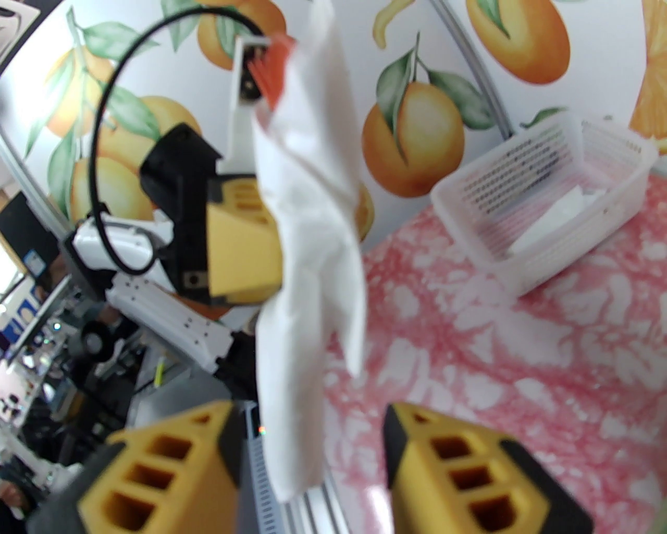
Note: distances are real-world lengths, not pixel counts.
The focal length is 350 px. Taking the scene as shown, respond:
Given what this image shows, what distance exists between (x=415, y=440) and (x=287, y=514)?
427mm

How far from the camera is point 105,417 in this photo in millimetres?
2560

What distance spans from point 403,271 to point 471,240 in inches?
7.11

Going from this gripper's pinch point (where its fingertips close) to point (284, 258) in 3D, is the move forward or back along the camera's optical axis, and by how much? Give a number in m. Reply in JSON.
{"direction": "forward", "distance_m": 0.018}

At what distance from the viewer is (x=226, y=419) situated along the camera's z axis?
0.257 feet

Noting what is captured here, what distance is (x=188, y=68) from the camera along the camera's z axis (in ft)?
1.96

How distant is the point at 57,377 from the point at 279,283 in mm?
4126

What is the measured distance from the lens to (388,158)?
759 millimetres

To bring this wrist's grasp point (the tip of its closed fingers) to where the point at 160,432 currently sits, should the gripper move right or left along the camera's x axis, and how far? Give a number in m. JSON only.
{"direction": "left", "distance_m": 0.039}

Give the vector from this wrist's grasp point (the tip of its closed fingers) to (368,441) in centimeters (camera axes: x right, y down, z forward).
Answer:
(6.9, 19.4, 30.3)

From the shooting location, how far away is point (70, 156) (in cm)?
60.0

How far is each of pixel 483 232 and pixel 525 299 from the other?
0.578 feet

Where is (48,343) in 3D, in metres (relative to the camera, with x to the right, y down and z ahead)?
(-3.199, 1.109, 3.089)

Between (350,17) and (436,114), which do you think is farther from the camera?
(436,114)

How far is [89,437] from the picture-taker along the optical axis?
2.20 metres

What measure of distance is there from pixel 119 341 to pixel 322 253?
1534 mm

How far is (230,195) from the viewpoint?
0.439 feet

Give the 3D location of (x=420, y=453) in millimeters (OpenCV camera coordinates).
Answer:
(23, 42, 61)

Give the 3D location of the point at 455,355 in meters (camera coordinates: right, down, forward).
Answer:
(0.187, 0.136, 0.417)

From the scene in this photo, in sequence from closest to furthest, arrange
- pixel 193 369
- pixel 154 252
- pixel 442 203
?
pixel 154 252 → pixel 442 203 → pixel 193 369

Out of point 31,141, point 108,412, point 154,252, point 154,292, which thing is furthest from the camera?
point 108,412

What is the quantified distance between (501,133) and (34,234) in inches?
51.12

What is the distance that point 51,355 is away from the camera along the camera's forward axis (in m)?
3.08

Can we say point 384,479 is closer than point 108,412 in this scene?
Yes

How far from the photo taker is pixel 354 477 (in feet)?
1.18

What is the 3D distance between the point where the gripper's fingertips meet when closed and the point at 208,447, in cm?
3.7

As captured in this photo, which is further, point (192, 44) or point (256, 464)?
point (192, 44)
